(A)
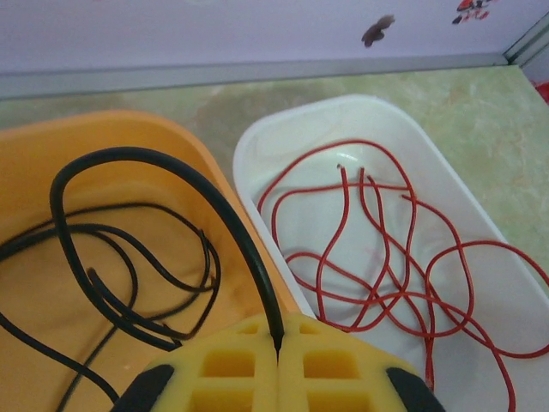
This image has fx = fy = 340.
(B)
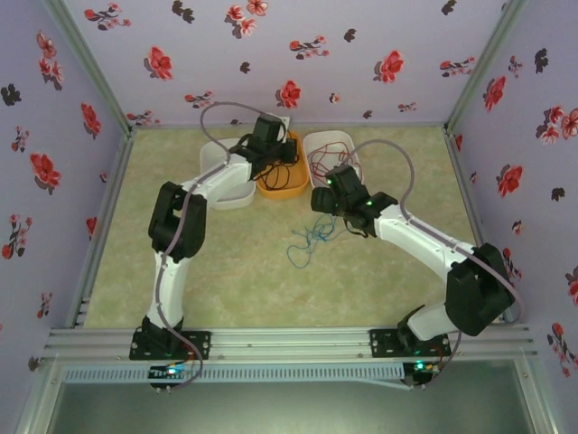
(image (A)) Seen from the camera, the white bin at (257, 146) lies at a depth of 22.3 centimetres.
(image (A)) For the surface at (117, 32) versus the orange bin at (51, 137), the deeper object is the surface at (117, 32).
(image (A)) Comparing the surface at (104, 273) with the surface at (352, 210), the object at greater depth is the surface at (352, 210).
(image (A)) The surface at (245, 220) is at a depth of 18.0 centimetres.
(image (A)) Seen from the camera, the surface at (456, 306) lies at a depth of 26.6 centimetres.
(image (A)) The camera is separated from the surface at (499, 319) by 24.5 centimetres.
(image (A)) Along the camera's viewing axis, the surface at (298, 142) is 25.8 centimetres out.
